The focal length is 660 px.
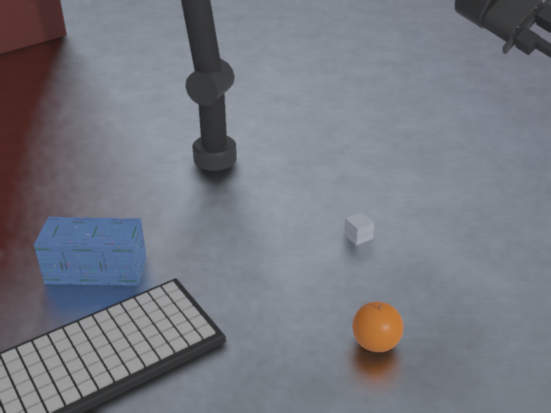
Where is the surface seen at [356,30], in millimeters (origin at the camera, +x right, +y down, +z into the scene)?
(208, -451, 1687)

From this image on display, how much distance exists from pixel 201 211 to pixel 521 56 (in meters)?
0.93

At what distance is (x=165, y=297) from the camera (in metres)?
0.85

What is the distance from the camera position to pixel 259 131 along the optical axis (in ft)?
4.11

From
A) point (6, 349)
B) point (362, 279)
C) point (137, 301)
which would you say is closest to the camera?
point (6, 349)

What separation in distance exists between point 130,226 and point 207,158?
26.7cm

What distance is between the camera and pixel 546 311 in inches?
33.67

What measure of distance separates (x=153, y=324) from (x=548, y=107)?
936 mm

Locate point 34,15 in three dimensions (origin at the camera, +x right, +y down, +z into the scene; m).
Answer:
(-0.575, -0.456, 1.576)

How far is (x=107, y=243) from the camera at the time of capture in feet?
2.82

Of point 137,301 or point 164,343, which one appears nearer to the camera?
point 164,343

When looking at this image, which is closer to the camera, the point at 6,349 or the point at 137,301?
the point at 6,349

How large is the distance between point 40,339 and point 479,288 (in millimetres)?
569

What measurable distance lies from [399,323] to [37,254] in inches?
18.66

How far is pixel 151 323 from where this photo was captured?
32.10 inches

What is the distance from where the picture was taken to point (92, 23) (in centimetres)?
172.9

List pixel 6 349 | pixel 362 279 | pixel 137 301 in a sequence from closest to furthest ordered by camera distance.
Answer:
pixel 6 349 → pixel 137 301 → pixel 362 279

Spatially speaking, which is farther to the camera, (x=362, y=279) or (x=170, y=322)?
(x=362, y=279)

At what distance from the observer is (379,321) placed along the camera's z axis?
76.8cm

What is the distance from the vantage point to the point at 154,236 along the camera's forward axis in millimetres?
986

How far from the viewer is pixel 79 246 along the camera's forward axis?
33.80 inches

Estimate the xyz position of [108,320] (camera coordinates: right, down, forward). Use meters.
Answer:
(-0.208, 0.142, 0.819)

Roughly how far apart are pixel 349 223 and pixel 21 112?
29.11 inches
